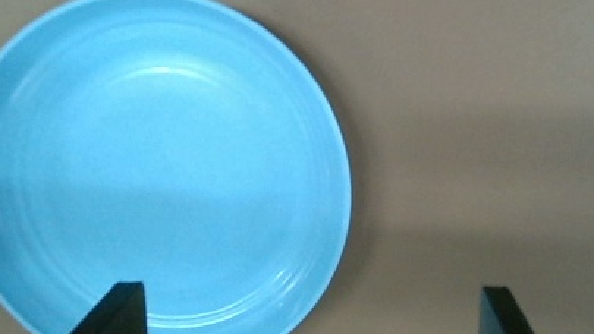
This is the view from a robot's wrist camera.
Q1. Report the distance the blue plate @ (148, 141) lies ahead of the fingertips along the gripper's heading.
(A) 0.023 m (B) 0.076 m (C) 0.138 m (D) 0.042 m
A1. (C)

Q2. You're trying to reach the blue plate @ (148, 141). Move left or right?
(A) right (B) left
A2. (B)

